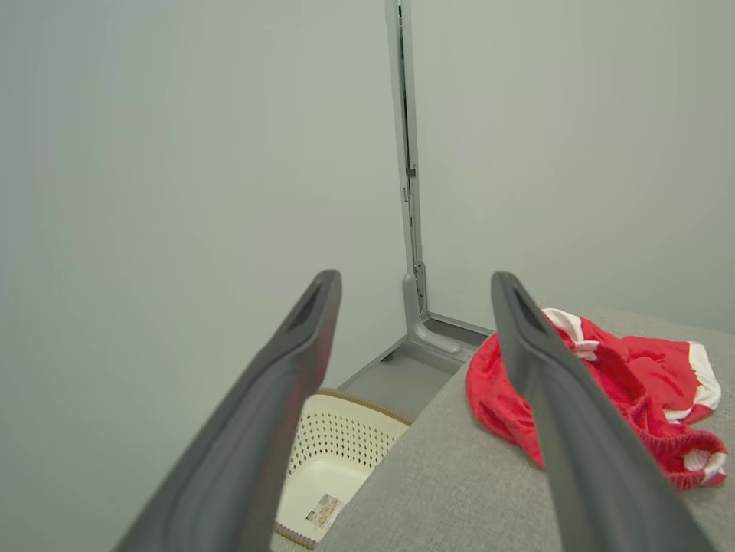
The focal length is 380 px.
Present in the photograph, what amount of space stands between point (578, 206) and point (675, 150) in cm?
18.6

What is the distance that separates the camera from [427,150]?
90.2 cm

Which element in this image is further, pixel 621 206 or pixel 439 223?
pixel 439 223

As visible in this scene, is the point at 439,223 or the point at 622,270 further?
the point at 439,223

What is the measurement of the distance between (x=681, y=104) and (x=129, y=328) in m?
0.898

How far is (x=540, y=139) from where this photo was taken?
719mm

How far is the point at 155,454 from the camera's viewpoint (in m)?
0.569

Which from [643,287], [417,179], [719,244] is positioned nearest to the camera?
[719,244]

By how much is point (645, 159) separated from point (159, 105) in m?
0.768

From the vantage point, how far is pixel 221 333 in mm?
609

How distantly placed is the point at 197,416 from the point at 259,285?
0.223 meters

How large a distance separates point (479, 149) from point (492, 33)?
228mm

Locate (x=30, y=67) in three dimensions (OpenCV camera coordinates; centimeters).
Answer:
(-34.1, -21.1, 38.0)

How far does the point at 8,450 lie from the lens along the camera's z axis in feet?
1.448

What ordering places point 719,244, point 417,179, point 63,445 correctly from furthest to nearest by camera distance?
point 417,179, point 719,244, point 63,445

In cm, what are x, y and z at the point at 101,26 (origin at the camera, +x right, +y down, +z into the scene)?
(-29.5, -27.7, 41.4)

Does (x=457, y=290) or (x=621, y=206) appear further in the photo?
(x=457, y=290)

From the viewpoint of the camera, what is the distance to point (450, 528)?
253 millimetres

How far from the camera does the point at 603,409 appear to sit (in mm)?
65

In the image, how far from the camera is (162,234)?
1.692ft

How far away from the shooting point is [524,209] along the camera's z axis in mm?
793

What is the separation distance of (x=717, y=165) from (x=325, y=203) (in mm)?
674

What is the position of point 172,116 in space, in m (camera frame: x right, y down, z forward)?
(-0.250, -0.206, 0.491)
